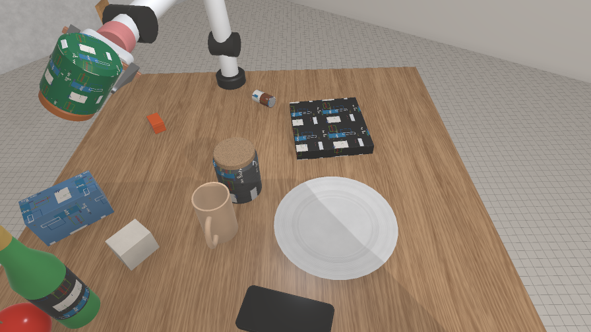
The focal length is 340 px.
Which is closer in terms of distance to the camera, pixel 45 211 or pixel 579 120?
pixel 45 211

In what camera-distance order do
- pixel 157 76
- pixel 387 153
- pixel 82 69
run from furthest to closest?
pixel 157 76
pixel 387 153
pixel 82 69

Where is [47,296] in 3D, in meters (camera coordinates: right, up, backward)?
(-0.346, -0.182, -0.473)

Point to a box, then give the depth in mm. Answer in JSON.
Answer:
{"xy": [329, 128], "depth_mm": 842}

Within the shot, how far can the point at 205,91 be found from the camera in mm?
1021

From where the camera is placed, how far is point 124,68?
0.565 meters

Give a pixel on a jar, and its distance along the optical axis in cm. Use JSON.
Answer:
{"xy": [238, 168], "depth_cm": 64.5}

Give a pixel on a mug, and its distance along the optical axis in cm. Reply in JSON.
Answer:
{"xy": [216, 217], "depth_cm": 59.5}

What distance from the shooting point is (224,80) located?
1.001 m

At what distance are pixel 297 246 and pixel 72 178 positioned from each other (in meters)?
0.470

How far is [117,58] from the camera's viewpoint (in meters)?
0.482

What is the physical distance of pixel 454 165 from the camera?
78.2 centimetres

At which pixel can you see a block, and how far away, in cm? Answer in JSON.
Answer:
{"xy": [156, 123], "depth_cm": 87.1}

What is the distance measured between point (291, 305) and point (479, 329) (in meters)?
0.298

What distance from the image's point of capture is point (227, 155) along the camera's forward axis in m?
0.654

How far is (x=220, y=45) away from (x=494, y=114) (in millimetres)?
2080

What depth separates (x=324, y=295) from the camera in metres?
0.579

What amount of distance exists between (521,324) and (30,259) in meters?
0.724

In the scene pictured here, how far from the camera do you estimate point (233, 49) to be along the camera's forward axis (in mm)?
934

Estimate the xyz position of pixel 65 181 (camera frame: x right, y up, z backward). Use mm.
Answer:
(-456, -31, -673)

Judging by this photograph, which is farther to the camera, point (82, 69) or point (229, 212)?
point (229, 212)
